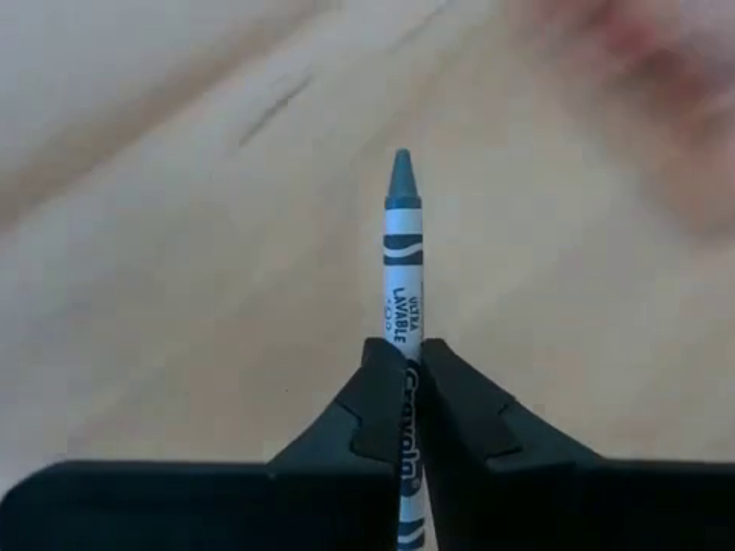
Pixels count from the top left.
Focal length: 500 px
Is the blue-tipped crayon @ 401,262 in excess of 20 cm from the lens? no
Answer this for the image: the spot at pixel 492,418 closer to the camera than the spot at pixel 360,29? yes
Q: distance between the blue-tipped crayon @ 401,262 and the spot at pixel 258,198? (in cm) No need to be exact. about 4 cm
How much distance separates the camera from the spot at pixel 258,198? (in cm) No need to be exact. about 12 cm
Is the spot at pixel 395,429 more remote from the camera than the spot at pixel 114,83? no
distance from camera to the spot at pixel 418,398? (in cm) No need to be exact. about 9 cm
